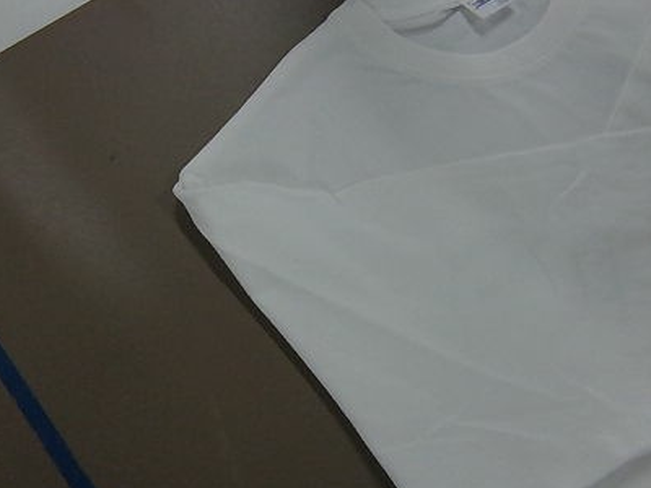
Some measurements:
range the surface at x=352, y=65 to the surface at x=61, y=67:
19 cm
distance camera to the surface at x=476, y=342:
42 cm
measured depth of the surface at x=61, y=67:
50 cm
sensor-to-surface at x=74, y=187 distance:
46 cm
